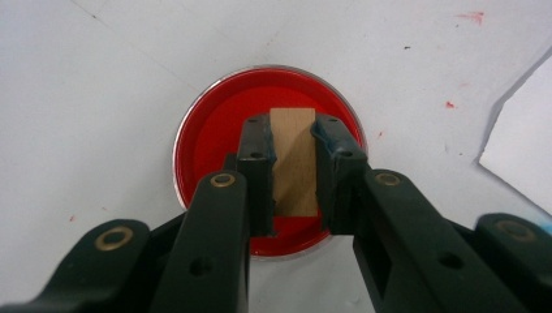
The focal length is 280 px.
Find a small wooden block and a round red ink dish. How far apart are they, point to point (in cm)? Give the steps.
Small wooden block: pixel (293, 170), depth ~ 10.0 cm
Round red ink dish: pixel (261, 88), depth ~ 11.8 cm
Difference in the image plane ~ 3.5 cm
Depth difference = 11.8 - 10.0 = 1.8 cm
Total distance = sqrt(difference in the image plane**2 + depth difference**2) = sqrt(3.5**2 + 1.8**2) = 3.9 cm
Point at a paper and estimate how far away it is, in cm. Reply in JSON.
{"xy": [516, 158], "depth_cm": 12.2}
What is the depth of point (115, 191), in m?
0.130
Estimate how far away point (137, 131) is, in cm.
13.2
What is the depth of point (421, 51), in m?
0.129
